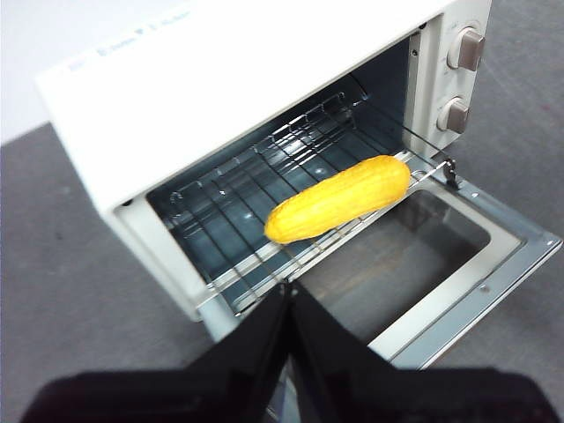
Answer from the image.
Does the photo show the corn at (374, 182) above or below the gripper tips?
above
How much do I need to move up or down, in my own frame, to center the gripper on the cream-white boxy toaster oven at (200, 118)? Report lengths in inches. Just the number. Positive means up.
+1.4
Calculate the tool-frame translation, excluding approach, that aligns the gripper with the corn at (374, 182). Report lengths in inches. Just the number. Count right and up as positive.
(+2.7, -0.8)
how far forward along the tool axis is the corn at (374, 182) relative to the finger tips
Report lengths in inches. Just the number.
8.3
